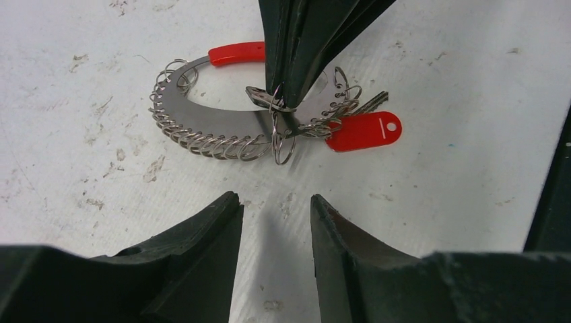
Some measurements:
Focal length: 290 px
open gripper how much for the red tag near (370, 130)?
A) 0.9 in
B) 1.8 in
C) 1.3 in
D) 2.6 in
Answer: A)
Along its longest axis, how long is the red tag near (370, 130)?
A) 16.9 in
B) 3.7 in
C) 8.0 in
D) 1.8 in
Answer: D)
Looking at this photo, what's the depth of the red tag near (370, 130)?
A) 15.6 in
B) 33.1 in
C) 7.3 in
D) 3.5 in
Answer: C)
